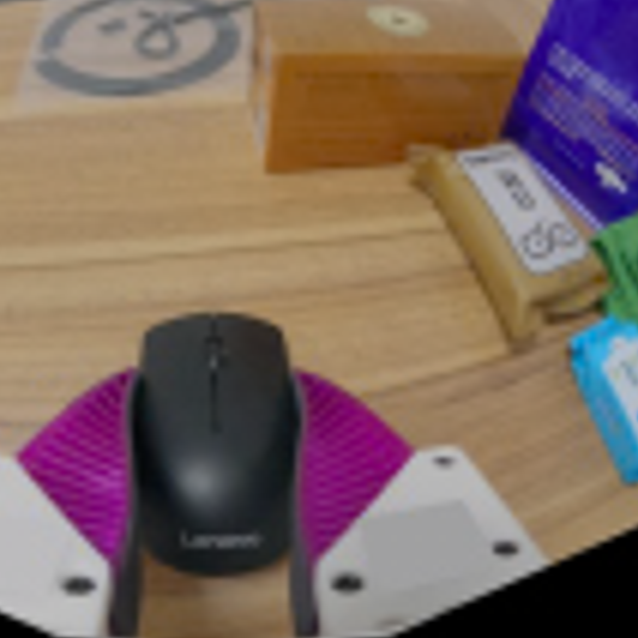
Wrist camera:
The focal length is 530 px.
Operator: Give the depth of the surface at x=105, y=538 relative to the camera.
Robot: 8.2 cm
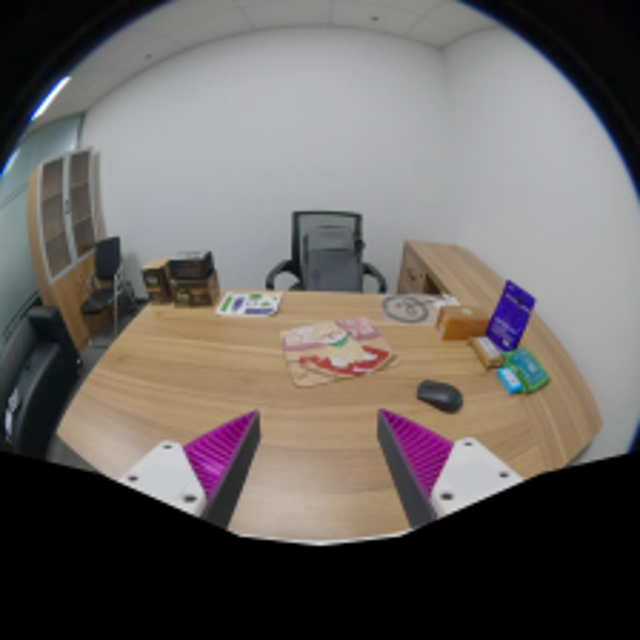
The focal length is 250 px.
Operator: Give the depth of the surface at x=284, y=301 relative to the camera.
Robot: 80.8 cm
